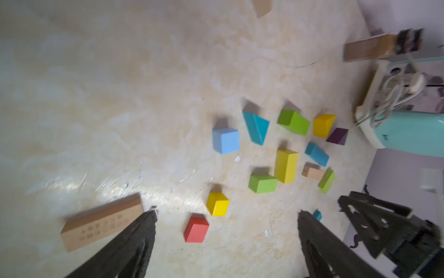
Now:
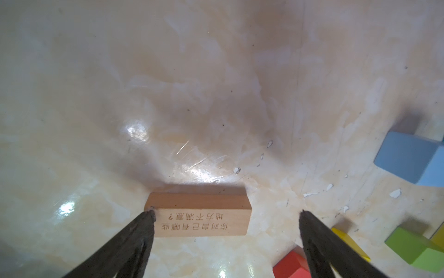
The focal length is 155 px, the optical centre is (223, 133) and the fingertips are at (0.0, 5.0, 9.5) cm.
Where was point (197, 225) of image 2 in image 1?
[105, 228]
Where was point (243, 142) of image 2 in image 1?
[122, 168]
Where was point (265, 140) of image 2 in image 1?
[137, 161]
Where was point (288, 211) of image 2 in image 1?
[175, 195]
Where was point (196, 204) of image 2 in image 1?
[100, 215]
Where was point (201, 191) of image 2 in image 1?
[105, 207]
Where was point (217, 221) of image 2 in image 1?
[120, 219]
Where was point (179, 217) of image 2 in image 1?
[90, 229]
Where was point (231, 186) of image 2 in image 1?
[127, 196]
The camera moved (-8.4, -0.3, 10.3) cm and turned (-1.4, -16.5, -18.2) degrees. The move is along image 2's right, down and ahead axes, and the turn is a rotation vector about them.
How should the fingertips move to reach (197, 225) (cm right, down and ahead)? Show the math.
In image 1: (105, 228)
Lens distortion: small
With the camera's turn undone = (105, 228) rotated by (1.4, 16.5, 18.2) degrees = (147, 180)
Disparity in x = 147 - 197 = -50 px
Pixels from centre = 147 - 223 = -76 px
Depth = (focal length · move right - pixels from centre · move ahead) / disparity = (155 · (-8.4) - (-76) · 10.3) / (-50) = (-1302 - (-782.8)) / (-50) = -519.2 / (-50) = 10.4 cm
Right of the camera ≈ -1.7 cm
Down from the camera ≈ 5.8 cm
From the fingertips = (right, down, depth) - fingertips = (-1.7, 5.8, 10.4) - (0.0, 5.0, 9.5) = (-1.7, 0.8, 0.9) cm
Between the fingers? yes
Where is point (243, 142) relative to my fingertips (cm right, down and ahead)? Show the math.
In image 1: (122, 168)
Lens distortion: small
With the camera's turn undone = (122, 168) rotated by (1.4, 16.5, 18.2) degrees = (172, 137)
Disparity in x = 172 - 243 = -71 px
Pixels from centre = 172 - 223 = -51 px
Depth = (focal length · move right - pixels from centre · move ahead) / disparity = (155 · (-8.4) - (-51) · 10.3) / (-71) = (-1302 - (-525.3)) / (-71) = -776.7 / (-71) = 10.9 cm
Right of the camera = (x - centre x) · depth / focal length = (243 - 223) · 10.9 / 155 = 1.4 cm
Down from the camera = (y - centre y) · depth / focal length = (142 - 133) · 10.9 / 155 = 0.6 cm
From the fingertips = (right, down, depth) - fingertips = (1.4, 0.6, 10.9) - (0.0, 5.0, 9.5) = (1.4, -4.4, 1.4) cm
Between the fingers? no
